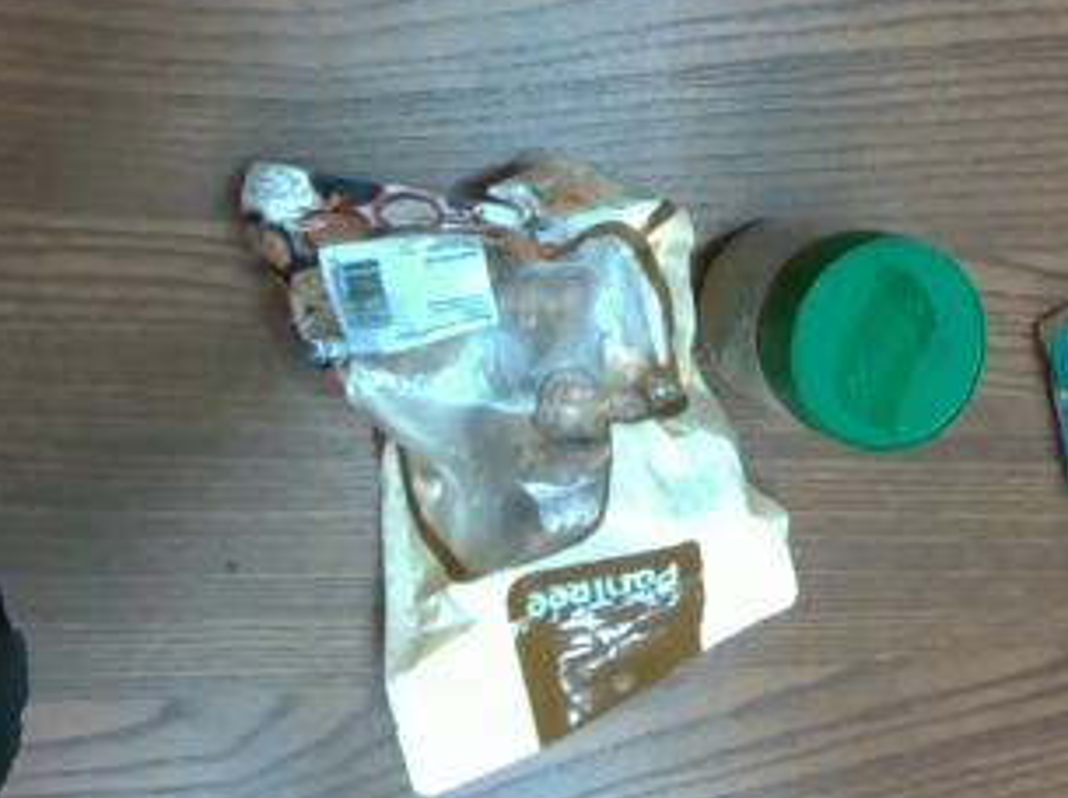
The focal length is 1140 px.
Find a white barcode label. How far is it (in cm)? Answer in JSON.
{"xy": [411, 285], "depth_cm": 34.7}
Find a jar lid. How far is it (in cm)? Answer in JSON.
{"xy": [870, 316], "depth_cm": 34.1}
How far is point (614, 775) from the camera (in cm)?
42.4
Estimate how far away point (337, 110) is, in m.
0.379
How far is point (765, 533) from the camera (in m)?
0.406
